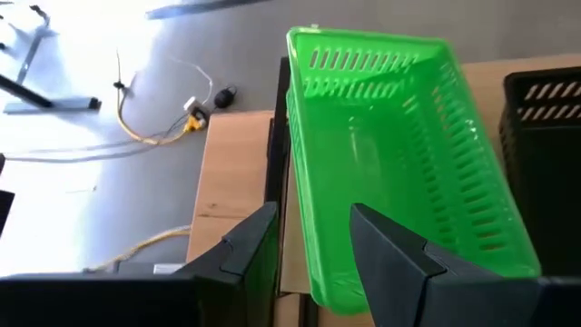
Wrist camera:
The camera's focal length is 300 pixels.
In a straight line, is the black basket at (x=541, y=114) more than 0.49 meters from where the gripper's fingertips are?
No

Would you say my fingertips are to the right of the green basket at (x=392, y=149)?
No

Say the robot moves its gripper 0.2 meters forward in the direction it's pointing. Would the fingertips end up past where they'd be level with the green basket at (x=392, y=149)?
Yes

